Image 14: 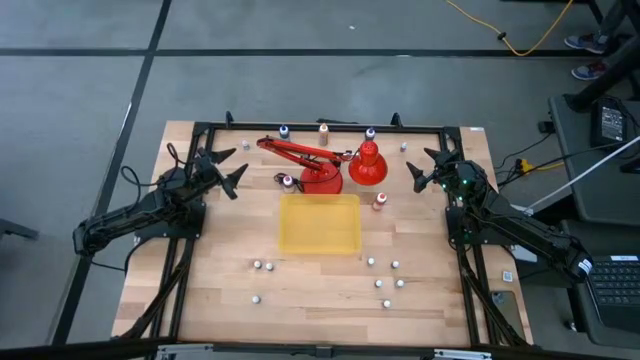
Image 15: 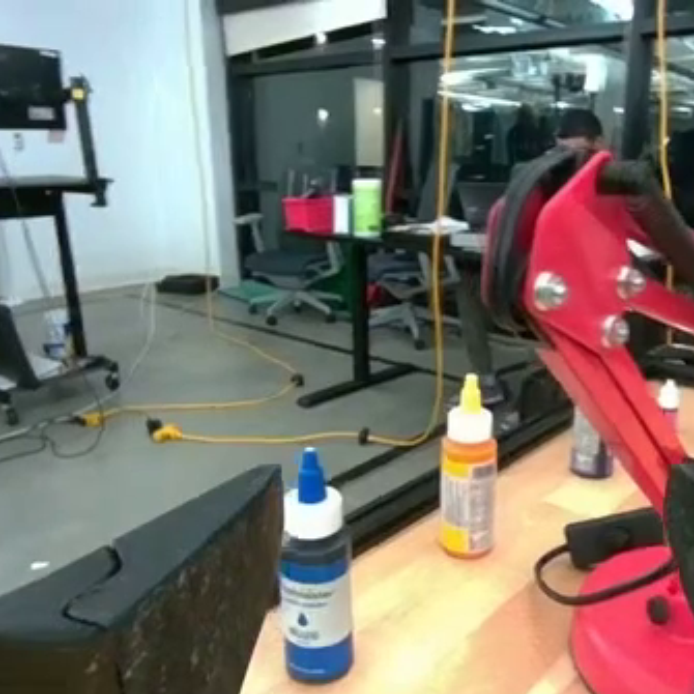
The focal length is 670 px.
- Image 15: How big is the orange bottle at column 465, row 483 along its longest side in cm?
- 12.0 cm
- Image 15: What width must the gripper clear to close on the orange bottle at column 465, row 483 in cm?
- 3.6 cm
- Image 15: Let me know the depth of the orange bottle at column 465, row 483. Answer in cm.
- 42.5 cm
